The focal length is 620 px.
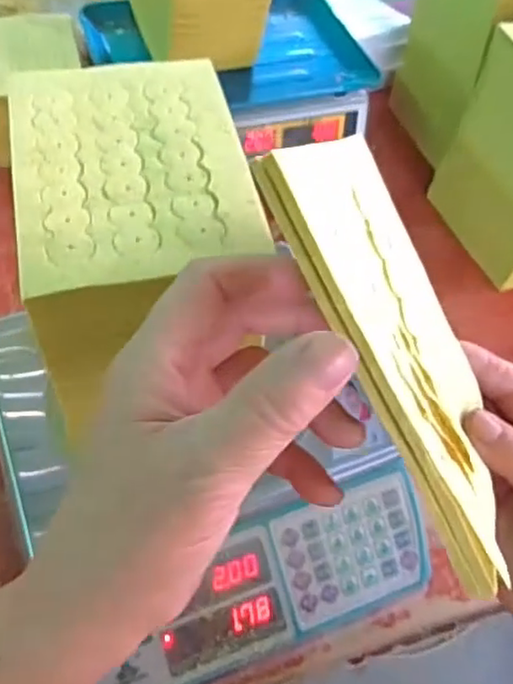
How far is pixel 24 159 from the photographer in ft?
1.002

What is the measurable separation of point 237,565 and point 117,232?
288 millimetres

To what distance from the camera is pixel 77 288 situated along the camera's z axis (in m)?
0.267

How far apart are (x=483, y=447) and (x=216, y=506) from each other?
0.155 meters

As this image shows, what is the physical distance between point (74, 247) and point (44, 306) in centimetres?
3.2

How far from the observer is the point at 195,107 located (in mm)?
340

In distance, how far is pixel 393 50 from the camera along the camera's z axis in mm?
888

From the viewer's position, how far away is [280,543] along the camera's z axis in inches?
18.81

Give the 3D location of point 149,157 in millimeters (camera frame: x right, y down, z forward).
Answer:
(-58, -98, 319)

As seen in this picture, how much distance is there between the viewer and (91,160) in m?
0.313

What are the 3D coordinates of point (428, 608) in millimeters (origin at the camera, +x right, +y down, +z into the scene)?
(138, 221, 534)

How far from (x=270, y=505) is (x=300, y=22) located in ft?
2.140

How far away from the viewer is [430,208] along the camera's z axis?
2.606ft

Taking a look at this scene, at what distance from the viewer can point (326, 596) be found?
48.7 cm

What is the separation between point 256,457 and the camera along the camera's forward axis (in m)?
0.182

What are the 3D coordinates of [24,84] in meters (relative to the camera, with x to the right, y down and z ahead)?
(-0.132, -0.145, 0.335)

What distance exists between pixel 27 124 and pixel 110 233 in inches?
3.57
